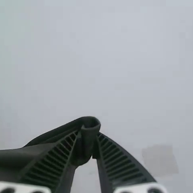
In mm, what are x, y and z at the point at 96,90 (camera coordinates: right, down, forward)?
(-1, -12, 353)

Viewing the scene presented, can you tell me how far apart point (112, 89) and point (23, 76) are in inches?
7.31

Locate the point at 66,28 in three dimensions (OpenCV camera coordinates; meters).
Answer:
(-0.060, -0.136, 0.362)

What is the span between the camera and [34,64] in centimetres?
37.0

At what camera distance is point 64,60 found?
359 millimetres

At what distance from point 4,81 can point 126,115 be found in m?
0.260

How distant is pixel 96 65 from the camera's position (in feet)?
1.154

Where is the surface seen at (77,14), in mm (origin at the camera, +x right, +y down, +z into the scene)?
(-37, -164, 363)

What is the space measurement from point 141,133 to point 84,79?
0.152m

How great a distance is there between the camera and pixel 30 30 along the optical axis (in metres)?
0.371

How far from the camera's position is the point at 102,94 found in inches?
13.89

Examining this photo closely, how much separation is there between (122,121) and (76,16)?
228mm

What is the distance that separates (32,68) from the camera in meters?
0.372

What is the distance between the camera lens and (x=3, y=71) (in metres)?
0.382

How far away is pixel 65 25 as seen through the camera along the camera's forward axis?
0.363 meters

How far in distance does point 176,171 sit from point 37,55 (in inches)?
13.78

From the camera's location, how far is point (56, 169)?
0.090 m

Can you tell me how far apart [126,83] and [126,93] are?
1.9 centimetres
